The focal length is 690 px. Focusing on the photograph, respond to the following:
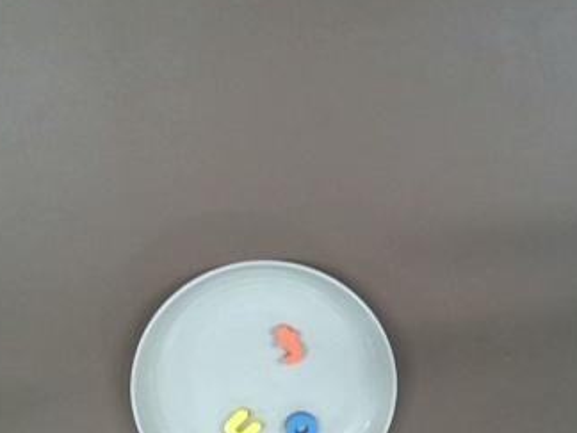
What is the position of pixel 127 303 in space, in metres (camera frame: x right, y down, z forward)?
(-0.122, 0.066, 0.518)

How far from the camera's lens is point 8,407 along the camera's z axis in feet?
1.719

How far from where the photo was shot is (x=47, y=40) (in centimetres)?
49.3

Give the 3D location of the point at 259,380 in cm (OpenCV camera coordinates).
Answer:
(-2.3, 12.7, 52.6)

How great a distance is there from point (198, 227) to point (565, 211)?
0.913ft

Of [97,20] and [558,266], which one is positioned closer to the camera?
[97,20]

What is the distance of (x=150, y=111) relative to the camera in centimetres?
50.2

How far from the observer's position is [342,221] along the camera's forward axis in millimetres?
518

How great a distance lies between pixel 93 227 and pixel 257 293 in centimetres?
13.0

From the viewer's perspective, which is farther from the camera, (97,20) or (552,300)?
(552,300)

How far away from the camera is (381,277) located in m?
0.525

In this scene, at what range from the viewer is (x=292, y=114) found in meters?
0.507

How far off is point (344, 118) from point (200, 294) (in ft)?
0.549

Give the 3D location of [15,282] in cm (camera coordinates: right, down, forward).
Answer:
(-20.4, 5.0, 51.2)

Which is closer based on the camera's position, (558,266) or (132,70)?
(132,70)

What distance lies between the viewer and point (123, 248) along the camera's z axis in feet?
1.683

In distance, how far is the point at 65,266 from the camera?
0.512m

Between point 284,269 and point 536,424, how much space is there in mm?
245

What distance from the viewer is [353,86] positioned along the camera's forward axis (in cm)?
50.6

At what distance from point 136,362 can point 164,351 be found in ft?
0.081

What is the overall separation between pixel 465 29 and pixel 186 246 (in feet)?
0.845
